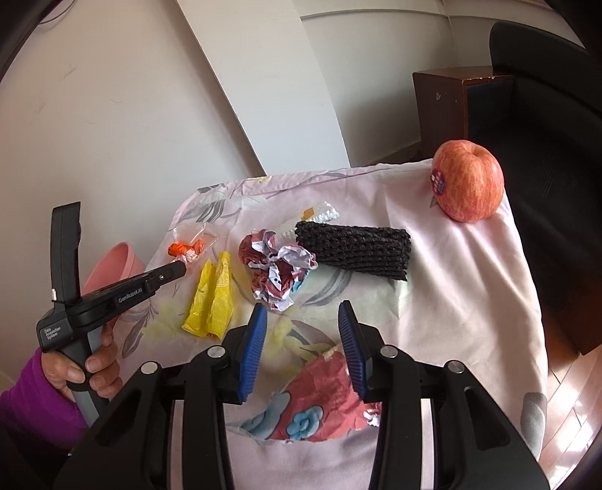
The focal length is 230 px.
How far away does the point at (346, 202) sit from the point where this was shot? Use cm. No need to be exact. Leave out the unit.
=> 27
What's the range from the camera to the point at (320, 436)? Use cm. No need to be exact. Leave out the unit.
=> 9
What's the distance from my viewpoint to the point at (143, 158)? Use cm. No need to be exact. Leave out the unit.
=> 56
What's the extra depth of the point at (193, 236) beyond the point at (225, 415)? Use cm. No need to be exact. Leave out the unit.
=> 9
